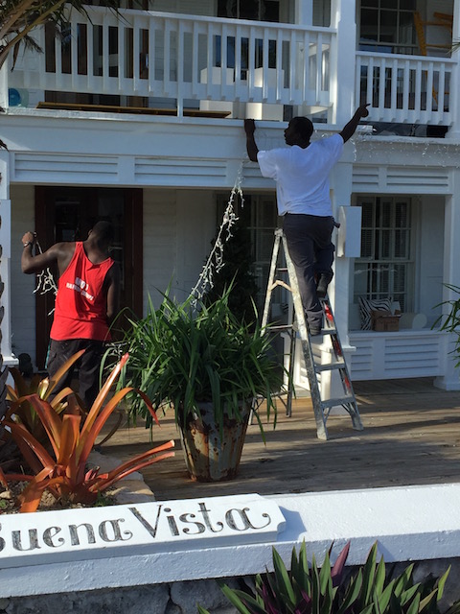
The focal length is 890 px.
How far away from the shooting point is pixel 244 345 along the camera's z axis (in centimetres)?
626

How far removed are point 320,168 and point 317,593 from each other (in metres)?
5.32

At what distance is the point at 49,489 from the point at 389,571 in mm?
1866

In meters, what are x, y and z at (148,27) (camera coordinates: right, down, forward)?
(-0.73, -2.50, 7.96)

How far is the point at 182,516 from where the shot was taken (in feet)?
10.4

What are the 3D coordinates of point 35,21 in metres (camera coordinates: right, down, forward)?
(-1.45, -2.14, 6.66)

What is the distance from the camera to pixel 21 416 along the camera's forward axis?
515cm

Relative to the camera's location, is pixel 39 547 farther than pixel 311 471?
No

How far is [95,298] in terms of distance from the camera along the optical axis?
21.9ft

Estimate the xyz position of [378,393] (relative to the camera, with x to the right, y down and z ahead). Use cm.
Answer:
(167, 98, 1000)

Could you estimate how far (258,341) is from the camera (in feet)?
20.4

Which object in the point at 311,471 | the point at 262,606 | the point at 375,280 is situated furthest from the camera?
the point at 375,280

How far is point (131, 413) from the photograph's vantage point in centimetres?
604

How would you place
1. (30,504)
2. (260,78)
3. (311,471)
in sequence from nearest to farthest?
(30,504), (311,471), (260,78)

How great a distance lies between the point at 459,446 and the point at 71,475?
4171 millimetres

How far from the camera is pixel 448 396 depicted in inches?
386

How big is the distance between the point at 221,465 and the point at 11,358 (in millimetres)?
2315

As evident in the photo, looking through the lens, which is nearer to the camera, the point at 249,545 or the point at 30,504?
the point at 249,545

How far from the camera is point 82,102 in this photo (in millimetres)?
10797

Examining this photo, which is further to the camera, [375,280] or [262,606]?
[375,280]

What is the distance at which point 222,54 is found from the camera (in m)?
7.99

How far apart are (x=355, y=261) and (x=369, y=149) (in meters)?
2.78

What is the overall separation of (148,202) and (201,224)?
2.36ft
